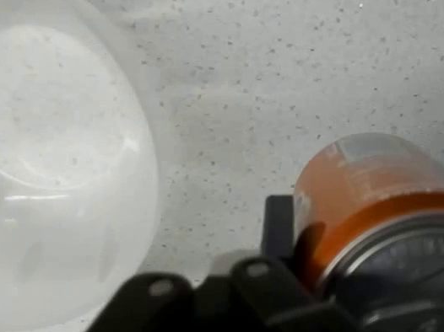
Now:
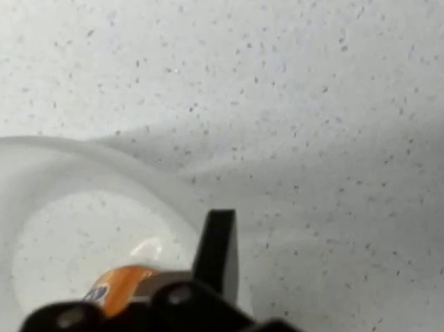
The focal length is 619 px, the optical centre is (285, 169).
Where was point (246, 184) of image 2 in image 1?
[183, 35]
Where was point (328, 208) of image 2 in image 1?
[258, 67]
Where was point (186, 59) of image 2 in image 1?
out of view
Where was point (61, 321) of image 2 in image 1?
on the gripper
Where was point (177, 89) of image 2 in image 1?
out of view
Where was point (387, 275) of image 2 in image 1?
[307, 138]
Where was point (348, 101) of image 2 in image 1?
out of view
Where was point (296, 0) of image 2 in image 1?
out of view
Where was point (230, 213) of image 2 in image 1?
on the gripper
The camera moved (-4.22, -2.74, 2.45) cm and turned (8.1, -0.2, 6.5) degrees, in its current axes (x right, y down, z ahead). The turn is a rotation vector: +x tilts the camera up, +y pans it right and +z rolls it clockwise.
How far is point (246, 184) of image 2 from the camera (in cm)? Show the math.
In image 1: (183, 35)
Lens distortion: small
Without the rotation = (183, 35) rotated by (-8.1, 0.2, -6.5) degrees = (178, 136)
Parallax in x = 178 - 246 = -68 px
Pixels from centre = 178 - 285 = -107 px
Depth = (focal length * move right - pixels from centre * move ahead) / parallax = (619 * (-4.22) - (-107) * 2.45) / (-68) = (-2612.18 - (-262.15)) / (-68) = -2350.03 / (-68) = 34.6 cm
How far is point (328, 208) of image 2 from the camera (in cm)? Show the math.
In image 1: (258, 67)
Lens distortion: small
Without the rotation = (258, 67) rotated by (-8.1, 0.2, -6.5) degrees = (254, 159)
Parallax in x = 254 - 328 = -74 px
Pixels from centre = 254 - 285 = -31 px
Depth = (focal length * move right - pixels from centre * move ahead) / parallax = (619 * (-4.22) - (-31) * 2.45) / (-74) = (-2612.18 - (-75.95)) / (-74) = -2536.23 / (-74) = 34.3 cm
